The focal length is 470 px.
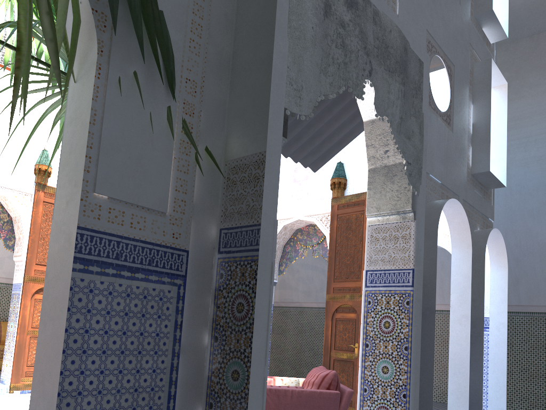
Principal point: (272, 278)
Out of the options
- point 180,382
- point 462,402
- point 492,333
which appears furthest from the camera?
point 492,333

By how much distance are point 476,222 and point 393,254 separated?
191 centimetres

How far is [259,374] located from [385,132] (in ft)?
5.28

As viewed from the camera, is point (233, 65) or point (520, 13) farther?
point (520, 13)

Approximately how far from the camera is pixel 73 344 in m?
1.30

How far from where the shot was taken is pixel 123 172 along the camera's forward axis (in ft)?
4.68

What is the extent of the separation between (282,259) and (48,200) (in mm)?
3035

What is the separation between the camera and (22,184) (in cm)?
557

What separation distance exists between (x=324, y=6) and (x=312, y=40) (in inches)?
7.3

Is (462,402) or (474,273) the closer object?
(462,402)

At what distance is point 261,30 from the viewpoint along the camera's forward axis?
67.8 inches

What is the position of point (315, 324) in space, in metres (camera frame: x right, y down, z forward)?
(0.75, 0.81, 8.29)

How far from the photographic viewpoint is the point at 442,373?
673 cm

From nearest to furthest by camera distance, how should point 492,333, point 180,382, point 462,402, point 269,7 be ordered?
point 180,382 → point 269,7 → point 462,402 → point 492,333

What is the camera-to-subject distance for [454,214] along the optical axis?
11.1ft

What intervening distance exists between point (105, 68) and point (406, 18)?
91.4 inches

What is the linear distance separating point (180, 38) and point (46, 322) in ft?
3.44

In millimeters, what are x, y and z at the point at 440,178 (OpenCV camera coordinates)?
(1201, -720, 3357)

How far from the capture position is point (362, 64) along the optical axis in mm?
1983

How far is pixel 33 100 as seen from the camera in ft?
18.7

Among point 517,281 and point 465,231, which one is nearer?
point 465,231

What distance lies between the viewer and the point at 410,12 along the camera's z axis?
3.03 meters

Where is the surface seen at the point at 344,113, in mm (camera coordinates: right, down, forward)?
(463, -1066, 3014)
